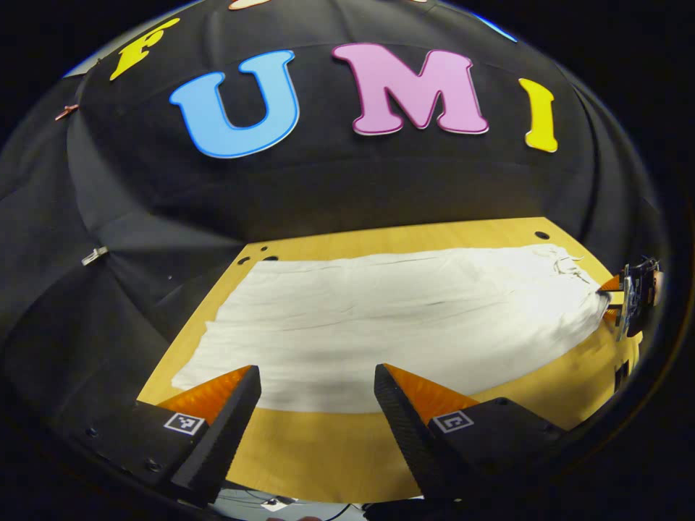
* **camera-to-spot at pixel <332, 273> distance:** 55.2 cm
* **the spot at pixel <313, 359> distance from lens:** 34.6 cm
* **depth to the spot at pixel <157, 307>:** 62.1 cm
